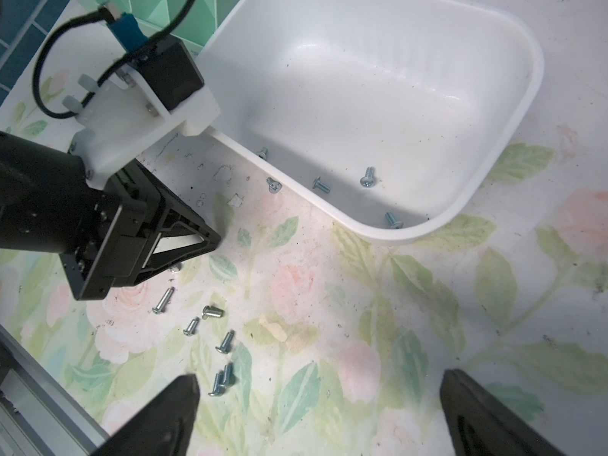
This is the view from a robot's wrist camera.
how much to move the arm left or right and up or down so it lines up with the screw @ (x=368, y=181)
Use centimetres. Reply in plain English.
Approximately 4.9 cm right and 2.7 cm up.

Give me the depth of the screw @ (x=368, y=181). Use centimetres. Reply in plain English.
Around 22.4 cm.

